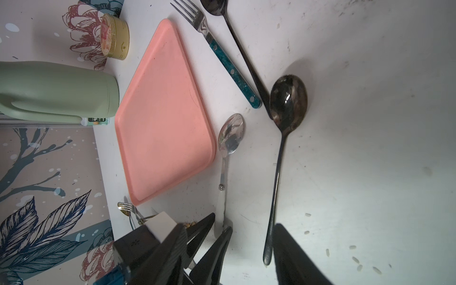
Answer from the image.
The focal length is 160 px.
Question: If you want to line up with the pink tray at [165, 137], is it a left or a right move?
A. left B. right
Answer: A

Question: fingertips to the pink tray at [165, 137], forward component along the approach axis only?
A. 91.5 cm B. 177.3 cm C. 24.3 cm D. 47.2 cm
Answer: C

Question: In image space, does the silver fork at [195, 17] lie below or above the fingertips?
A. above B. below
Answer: A

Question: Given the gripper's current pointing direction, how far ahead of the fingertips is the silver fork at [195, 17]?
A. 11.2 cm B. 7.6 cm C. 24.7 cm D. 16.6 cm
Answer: C

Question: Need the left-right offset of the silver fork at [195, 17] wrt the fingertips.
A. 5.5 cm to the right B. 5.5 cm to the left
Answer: B

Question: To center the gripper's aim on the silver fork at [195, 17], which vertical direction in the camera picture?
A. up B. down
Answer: A

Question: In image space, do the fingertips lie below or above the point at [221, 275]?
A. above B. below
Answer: A

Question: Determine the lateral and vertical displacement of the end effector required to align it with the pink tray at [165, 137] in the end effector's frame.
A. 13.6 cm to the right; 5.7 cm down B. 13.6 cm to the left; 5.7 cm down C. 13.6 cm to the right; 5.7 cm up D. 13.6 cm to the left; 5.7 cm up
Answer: B

